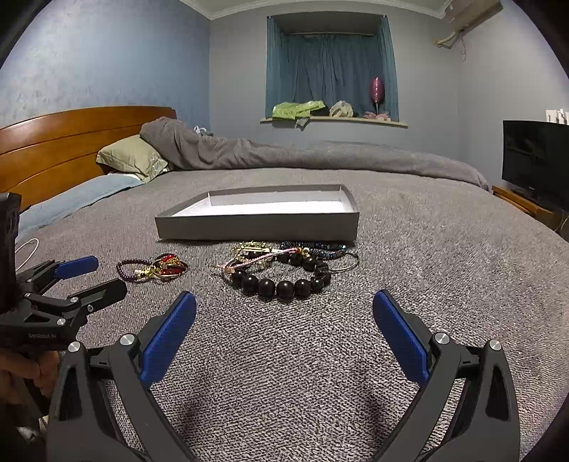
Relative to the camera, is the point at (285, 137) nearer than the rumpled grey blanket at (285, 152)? No.
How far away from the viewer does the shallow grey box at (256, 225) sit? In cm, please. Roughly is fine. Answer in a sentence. The z-distance from the camera to the shallow grey box at (256, 225) is 27 cm.
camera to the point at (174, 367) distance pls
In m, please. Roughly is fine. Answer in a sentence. From where the picture was taken, the point at (174, 367) is about 0.12 m away.
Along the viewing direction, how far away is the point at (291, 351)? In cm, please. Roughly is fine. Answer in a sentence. The point at (291, 351) is at a depth of 13 cm.
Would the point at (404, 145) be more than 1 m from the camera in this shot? Yes.
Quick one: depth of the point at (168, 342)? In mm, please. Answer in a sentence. Measured from the camera, the point at (168, 342) is 74 mm away.
